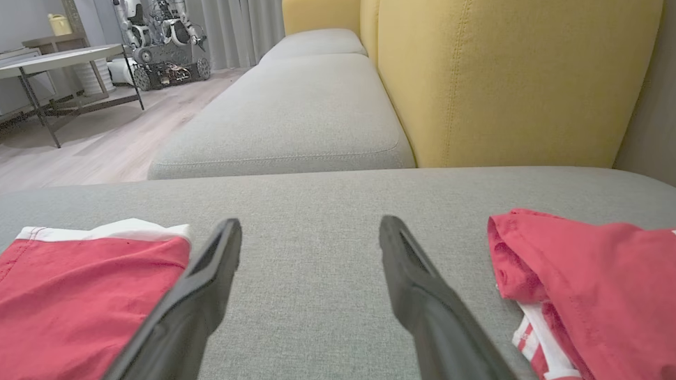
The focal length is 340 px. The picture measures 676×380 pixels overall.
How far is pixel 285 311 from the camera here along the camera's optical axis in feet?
0.874

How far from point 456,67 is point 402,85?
316 mm

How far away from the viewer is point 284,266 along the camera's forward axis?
30.9 cm

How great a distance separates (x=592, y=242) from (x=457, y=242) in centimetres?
10.1

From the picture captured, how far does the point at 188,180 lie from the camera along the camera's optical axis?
1.688ft

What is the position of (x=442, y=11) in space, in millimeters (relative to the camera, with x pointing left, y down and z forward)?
(-161, -276, 554)

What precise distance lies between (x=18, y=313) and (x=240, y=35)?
3795mm

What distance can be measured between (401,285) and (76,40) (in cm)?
354.1

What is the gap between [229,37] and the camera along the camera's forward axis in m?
3.530

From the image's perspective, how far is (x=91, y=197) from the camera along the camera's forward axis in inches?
18.66

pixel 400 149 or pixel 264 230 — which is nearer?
pixel 264 230

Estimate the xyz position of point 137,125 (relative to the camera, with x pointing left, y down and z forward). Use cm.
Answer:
(125.5, -40.5, 205.6)

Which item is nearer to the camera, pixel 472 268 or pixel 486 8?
pixel 472 268

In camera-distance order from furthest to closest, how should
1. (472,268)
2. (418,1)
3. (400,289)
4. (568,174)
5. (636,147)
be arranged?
(418,1) → (636,147) → (568,174) → (472,268) → (400,289)

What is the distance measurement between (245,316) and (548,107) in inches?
20.85

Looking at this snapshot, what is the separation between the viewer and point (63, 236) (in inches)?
11.06

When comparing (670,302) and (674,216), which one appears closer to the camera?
(670,302)

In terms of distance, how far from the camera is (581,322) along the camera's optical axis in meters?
0.218

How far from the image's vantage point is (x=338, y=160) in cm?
65.3

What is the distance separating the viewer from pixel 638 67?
0.523 metres

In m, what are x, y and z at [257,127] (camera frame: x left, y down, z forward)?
(0.175, -0.134, 0.732)

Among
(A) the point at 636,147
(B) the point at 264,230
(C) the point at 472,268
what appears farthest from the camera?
(A) the point at 636,147

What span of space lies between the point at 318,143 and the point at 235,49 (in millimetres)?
3396
